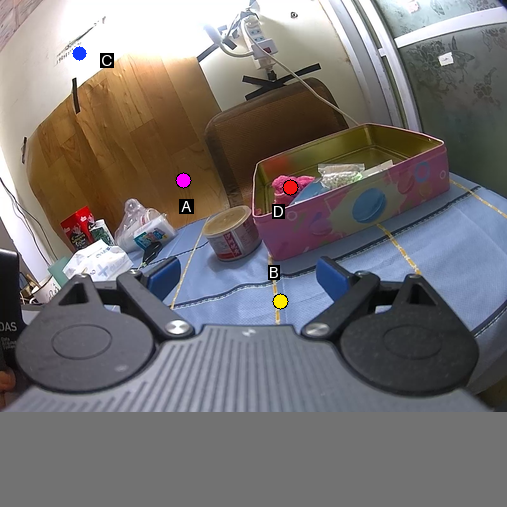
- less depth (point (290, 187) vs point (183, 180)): point (290, 187)
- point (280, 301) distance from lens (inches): 9.1
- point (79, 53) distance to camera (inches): 19.1
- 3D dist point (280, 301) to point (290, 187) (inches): 8.2
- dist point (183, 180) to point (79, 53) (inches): 22.1
